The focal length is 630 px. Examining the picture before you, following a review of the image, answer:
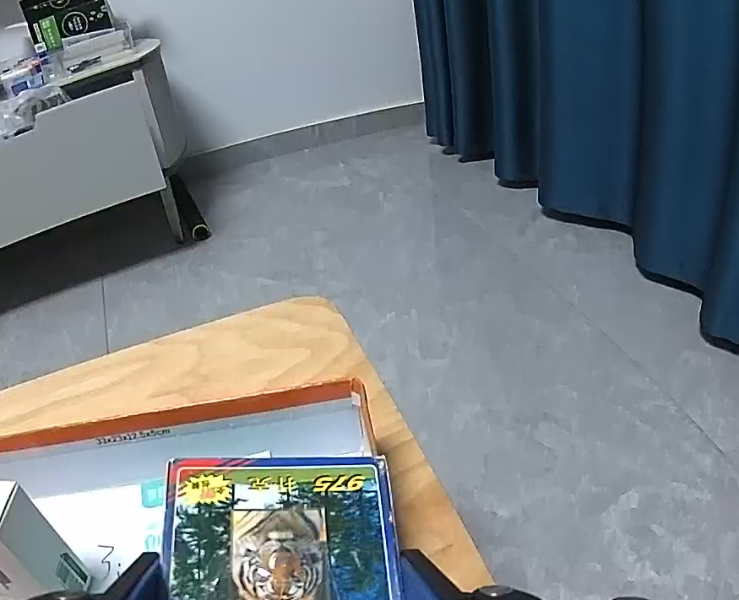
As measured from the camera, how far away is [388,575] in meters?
0.127

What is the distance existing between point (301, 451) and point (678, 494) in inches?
25.07

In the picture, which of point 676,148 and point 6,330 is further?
point 6,330

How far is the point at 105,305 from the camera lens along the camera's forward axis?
123.3cm

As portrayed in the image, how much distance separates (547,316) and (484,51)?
75.6cm

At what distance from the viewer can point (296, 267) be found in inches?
49.76

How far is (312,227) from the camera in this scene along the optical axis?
1401mm

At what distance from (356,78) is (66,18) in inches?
31.74

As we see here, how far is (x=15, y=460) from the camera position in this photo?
0.287 m

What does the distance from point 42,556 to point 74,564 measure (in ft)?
0.078

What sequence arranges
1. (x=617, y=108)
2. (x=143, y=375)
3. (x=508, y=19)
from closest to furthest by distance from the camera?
(x=143, y=375)
(x=617, y=108)
(x=508, y=19)

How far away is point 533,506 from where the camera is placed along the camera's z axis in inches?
29.02

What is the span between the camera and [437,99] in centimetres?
162.9

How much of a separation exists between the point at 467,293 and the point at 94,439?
0.910 m

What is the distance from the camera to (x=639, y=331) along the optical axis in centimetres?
101.1

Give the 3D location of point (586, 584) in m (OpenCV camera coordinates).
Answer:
(0.260, 0.312, 0.638)

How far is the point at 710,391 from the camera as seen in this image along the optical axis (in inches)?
34.37

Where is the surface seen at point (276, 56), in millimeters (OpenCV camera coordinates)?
(-230, -674, 1615)

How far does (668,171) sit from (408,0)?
955mm

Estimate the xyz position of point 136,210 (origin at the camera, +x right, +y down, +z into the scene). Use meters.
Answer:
(-0.610, -0.255, 1.590)

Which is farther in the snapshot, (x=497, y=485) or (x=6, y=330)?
(x=6, y=330)

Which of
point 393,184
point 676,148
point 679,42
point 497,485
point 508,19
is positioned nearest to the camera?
point 497,485

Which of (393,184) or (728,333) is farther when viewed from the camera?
(393,184)
